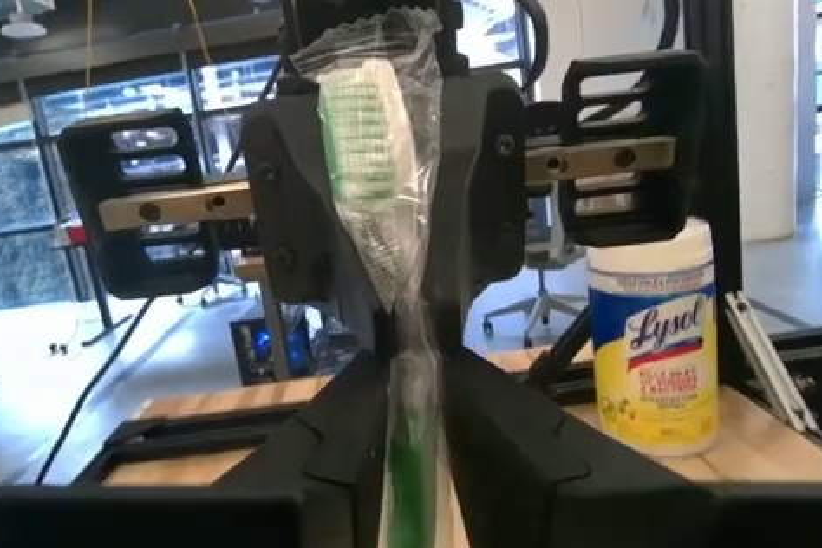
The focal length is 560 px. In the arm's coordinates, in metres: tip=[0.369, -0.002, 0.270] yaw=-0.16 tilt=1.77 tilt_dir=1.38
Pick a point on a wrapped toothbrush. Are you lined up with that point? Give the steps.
Wrapped toothbrush: pixel (389, 290)
Spot straight below the gripper: (417, 359)
Gap right in the image ≈ -0.003 m
Gap up in the image ≈ -0.006 m, ignoring height (the point only appears above the landing spot because of the viewpoint)
Image right, in the arm's axes = (cos(yaw), sin(yaw)) = (cos(-0.16), sin(-0.16)) = (0.987, -0.159)
Image up, in the arm's axes = (-sin(yaw), cos(yaw)) = (0.159, 0.987)
Move = gap right × image right + gap up × image up = -0.003 × (0.987, -0.159) + (-0.006) × (0.159, 0.987) = (-0.004, -0.005) m
Target = tip + move = (0.369, -0.002) + (-0.004, -0.005) = (0.365, -0.007) m
Length of the move = √((-0.004)² + (-0.005)²) = 0.006 m
Lined up (within 0.02 m)? 0.006 < 0.02, so yes
